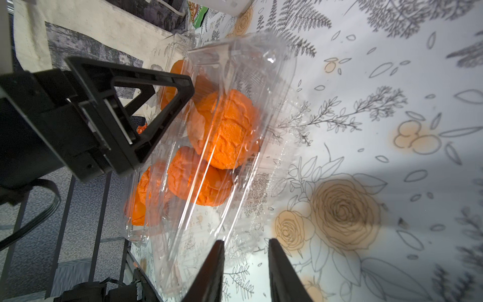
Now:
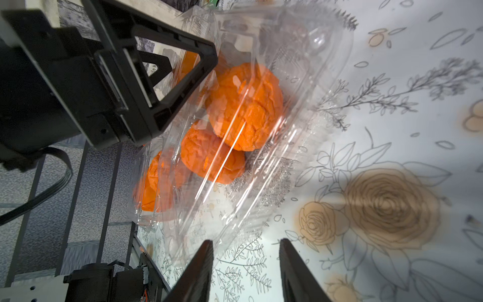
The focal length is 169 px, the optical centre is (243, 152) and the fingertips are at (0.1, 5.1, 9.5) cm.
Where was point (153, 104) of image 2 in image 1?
[133, 140]
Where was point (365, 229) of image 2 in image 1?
[327, 234]
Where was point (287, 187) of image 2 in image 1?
[264, 198]
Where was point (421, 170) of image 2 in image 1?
[366, 180]
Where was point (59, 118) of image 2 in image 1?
[46, 155]
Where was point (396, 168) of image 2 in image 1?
[348, 179]
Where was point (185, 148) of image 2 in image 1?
[171, 175]
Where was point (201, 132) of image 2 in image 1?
[185, 157]
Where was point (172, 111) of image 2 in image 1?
[152, 143]
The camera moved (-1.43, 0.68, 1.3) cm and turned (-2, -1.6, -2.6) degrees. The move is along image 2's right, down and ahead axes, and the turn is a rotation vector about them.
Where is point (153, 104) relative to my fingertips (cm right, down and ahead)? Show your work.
Same point in image 1: (133, 140)
Lens distortion: small, but non-square pixels can throw off triangulation
Depth ≈ 10.1 cm
Right of the camera ≈ -5.4 cm
Down from the camera ≈ -2.7 cm
From the fingertips = (right, down, depth) − fingertips = (-5.4, -2.7, 10.1) − (0.1, 5.1, 9.5) = (-5.5, -7.8, 0.6) cm
Would the fingertips close on that exact spot? no
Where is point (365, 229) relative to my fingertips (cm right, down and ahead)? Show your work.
Same point in image 1: (327, 234)
Lens distortion: small
Without the rotation = (327, 234) rotated by (2, 1.6, 2.6) degrees = (328, 232)
Parallax in x = 328 − 365 = -37 px
Pixels from centre = 328 − 243 = 85 px
Depth = (focal length × move right − pixels from centre × move ahead) / parallax = (169 × (-1.43) − 85 × 1.3) / (-37) = (-241.67 − 110.5) / (-37) = -352.17 / (-37) = 9.5 cm
Right of the camera ≈ 6.9 cm
Down from the camera ≈ 4.1 cm
From the fingertips = (right, down, depth) − fingertips = (6.9, 4.1, 9.5) − (0.1, 5.1, 9.5) = (6.8, -1.0, 0.0) cm
Would the fingertips close on that exact spot? no
